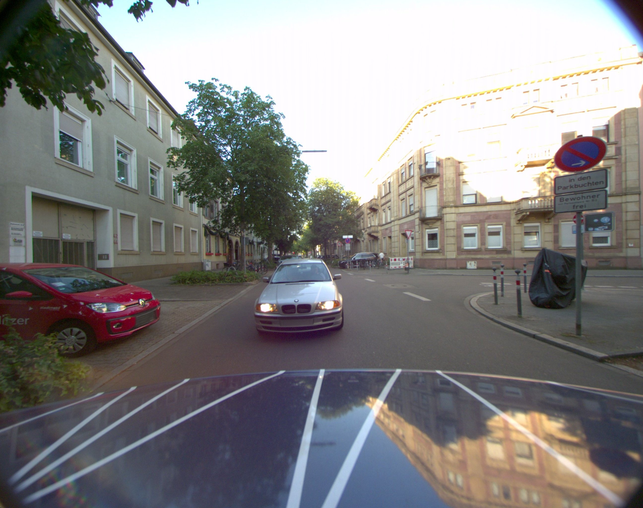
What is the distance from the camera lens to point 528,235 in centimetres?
1890

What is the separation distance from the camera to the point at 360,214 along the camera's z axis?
38.7 meters

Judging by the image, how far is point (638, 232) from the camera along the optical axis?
15.0m

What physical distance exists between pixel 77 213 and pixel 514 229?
2632 cm

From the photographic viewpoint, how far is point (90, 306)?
12.2 feet

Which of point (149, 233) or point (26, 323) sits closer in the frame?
point (26, 323)

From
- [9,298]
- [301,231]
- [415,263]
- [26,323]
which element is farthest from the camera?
[301,231]

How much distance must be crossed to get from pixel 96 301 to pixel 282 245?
1371 inches

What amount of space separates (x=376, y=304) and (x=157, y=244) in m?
14.8

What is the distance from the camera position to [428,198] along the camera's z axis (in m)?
19.3

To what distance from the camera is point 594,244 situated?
1603cm

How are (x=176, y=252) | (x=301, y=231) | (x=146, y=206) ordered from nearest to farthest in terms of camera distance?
(x=146, y=206) → (x=176, y=252) → (x=301, y=231)

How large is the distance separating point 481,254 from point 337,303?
59.4 ft

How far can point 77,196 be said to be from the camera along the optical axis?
938 cm

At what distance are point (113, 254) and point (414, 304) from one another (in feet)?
45.5

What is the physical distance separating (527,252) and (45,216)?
27.1 metres

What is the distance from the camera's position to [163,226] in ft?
49.9

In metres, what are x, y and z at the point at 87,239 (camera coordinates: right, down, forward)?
(-10.90, -0.78, 10.47)

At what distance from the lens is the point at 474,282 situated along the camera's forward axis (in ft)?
39.0

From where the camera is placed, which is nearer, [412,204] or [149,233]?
[149,233]

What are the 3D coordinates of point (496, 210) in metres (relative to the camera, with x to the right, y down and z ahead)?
(13.35, -3.54, 17.39)

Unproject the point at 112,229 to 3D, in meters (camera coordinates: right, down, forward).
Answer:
(-10.33, -1.33, 11.11)

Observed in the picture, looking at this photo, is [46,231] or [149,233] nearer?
[46,231]
